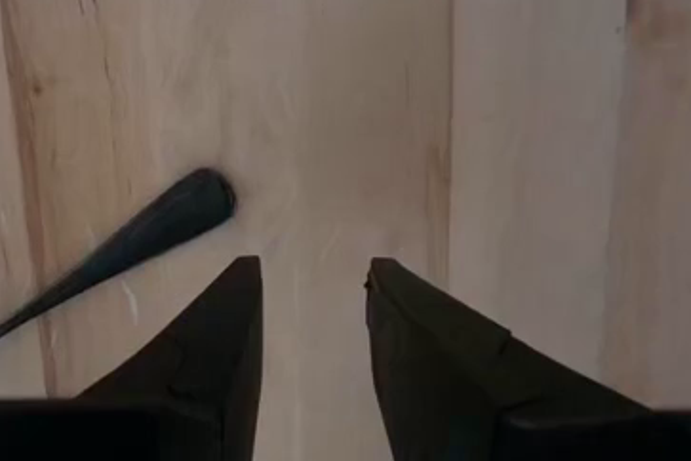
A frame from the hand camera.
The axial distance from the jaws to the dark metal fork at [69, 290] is 8.8 centimeters.
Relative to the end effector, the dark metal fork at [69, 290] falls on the left.
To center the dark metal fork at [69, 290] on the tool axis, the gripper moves 7.9 centimeters left and 5.0 centimeters down.
